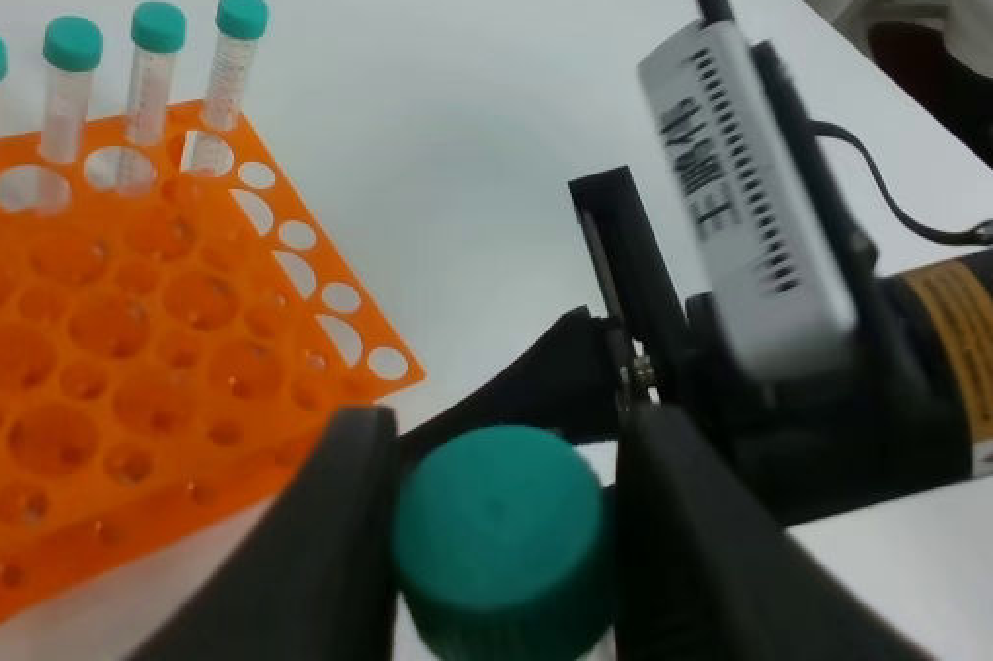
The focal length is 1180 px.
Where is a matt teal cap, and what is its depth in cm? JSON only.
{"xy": [500, 554], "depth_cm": 10.5}
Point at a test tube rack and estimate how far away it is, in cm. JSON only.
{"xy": [36, 390], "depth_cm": 39.4}
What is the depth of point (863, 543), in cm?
50.4
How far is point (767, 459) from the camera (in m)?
0.270
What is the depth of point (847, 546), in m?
0.500
